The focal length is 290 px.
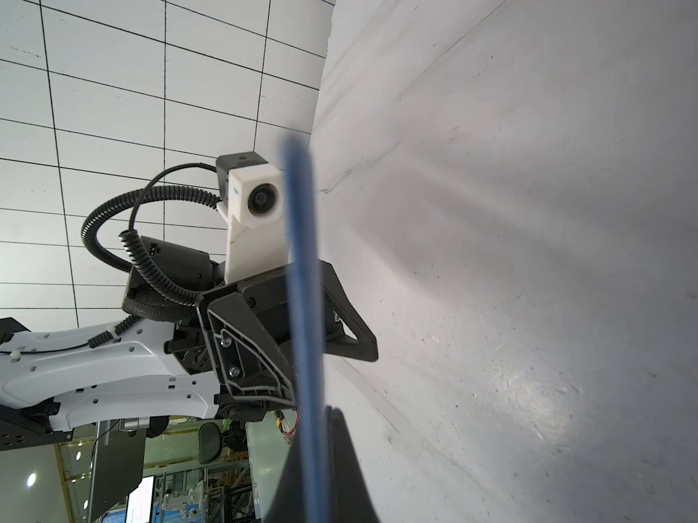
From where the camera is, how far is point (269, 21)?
52.4 cm

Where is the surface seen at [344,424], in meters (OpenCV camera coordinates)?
(-0.002, 0.044, 0.086)

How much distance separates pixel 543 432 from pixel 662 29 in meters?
0.194

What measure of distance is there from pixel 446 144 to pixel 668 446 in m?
0.211

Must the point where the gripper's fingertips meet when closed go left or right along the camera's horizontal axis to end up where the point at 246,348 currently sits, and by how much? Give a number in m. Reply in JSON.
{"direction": "left", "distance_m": 0.058}

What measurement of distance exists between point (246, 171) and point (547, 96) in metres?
0.187

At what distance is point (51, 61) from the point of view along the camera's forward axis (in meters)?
0.433

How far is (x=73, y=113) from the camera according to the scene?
1.543 feet

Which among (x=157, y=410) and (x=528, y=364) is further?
(x=157, y=410)

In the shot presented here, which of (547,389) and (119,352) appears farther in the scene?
(119,352)

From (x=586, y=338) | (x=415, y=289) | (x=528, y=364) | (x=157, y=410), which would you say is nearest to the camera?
(x=586, y=338)

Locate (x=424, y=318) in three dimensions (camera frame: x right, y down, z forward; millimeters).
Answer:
(65, 47, 266)

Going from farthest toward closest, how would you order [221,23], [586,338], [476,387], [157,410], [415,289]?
[221,23]
[157,410]
[415,289]
[476,387]
[586,338]

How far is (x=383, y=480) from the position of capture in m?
0.298

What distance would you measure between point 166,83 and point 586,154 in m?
0.620

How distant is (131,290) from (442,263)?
257 mm

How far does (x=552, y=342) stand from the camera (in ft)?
0.581

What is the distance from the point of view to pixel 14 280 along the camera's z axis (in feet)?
1.779

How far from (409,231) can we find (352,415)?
22.0 cm

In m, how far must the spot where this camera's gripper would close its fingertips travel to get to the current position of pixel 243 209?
0.128

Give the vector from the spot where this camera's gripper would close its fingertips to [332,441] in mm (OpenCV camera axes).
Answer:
(4, -6, -17)

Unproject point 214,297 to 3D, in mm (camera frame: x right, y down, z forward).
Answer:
(-94, 23, 195)

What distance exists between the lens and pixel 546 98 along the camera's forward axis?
19.0cm

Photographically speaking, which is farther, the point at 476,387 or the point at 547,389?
the point at 476,387

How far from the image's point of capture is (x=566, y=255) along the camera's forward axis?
175mm

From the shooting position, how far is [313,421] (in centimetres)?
8.5

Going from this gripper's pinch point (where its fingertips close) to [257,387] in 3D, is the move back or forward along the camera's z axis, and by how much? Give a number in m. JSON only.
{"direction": "forward", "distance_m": 0.081}
